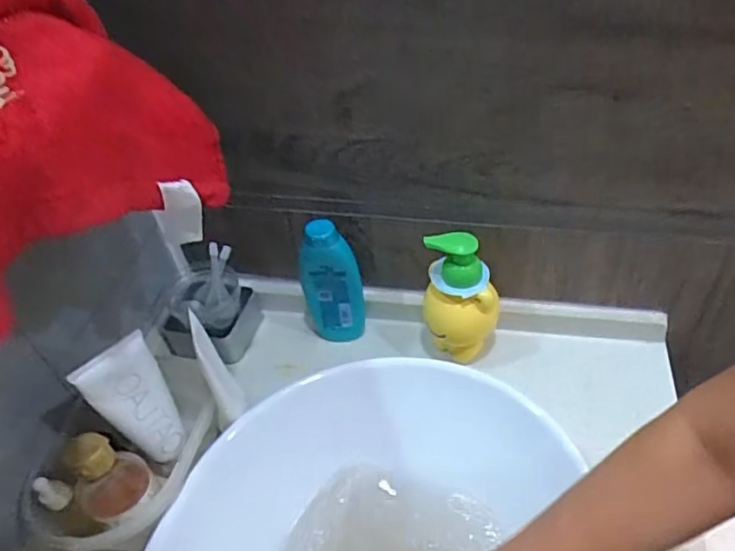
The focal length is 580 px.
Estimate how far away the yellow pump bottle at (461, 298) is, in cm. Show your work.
Endpoints: (461, 231), (461, 364)
Real size ≈ 14.7 cm
Apparent size = 364 − 231 = 133 px
Depth = focal length × real size ÷ apparent size = 580 × 14.7 ÷ 133 = 64.1 cm
